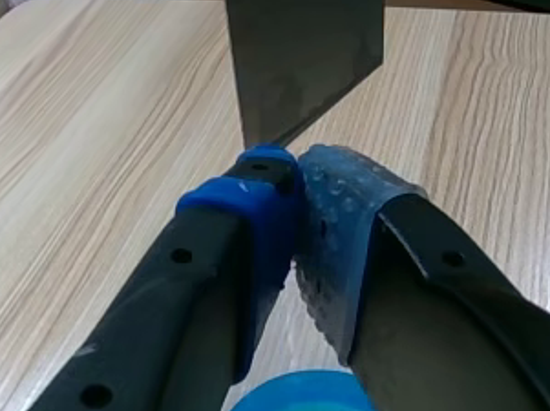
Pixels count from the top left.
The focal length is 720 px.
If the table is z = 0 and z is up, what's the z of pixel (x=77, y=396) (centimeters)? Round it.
22
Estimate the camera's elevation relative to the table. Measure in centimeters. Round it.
28
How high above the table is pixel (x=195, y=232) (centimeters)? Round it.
21
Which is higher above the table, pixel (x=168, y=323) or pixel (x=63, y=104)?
pixel (x=168, y=323)
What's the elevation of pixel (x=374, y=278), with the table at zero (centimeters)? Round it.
20
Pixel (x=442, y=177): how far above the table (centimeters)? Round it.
0
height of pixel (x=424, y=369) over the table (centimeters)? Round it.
20
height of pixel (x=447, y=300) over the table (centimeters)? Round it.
21
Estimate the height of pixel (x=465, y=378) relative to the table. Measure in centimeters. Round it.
21
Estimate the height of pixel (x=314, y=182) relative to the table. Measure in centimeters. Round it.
20
